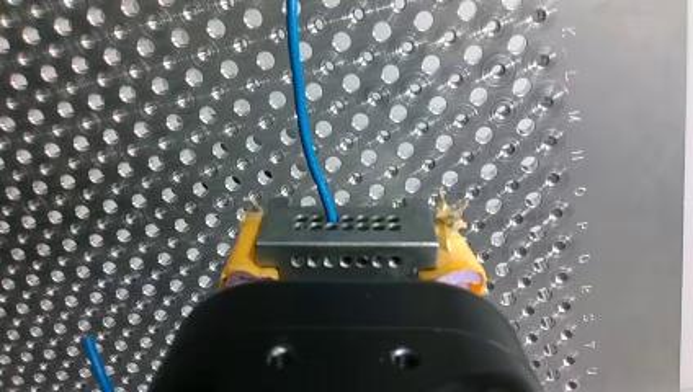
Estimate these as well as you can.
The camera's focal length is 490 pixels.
Camera distance of the spot at (36, 345)? 35.9 centimeters
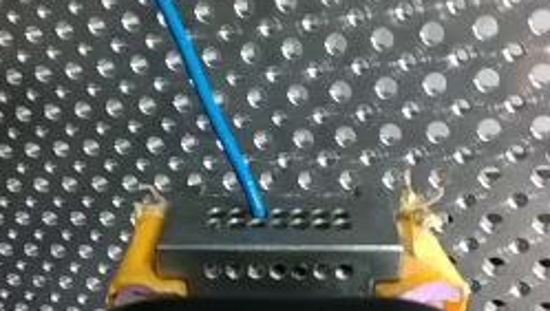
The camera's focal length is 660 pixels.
Camera distance of the connector at (272, 217)? 12.4 centimeters
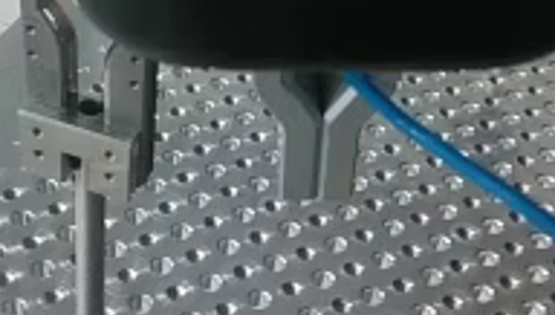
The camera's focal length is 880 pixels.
Camera distance of the thin post at (91, 301)? 26.0 centimeters
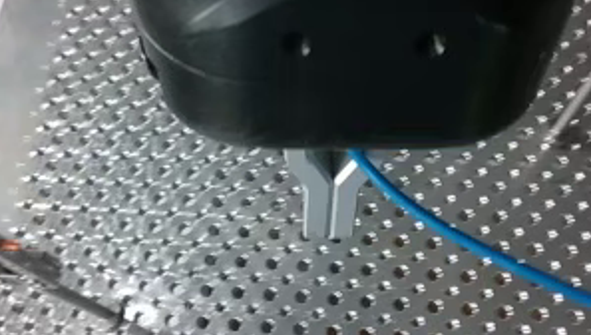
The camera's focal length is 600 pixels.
Camera distance of the spot at (136, 202)? 40.3 centimeters
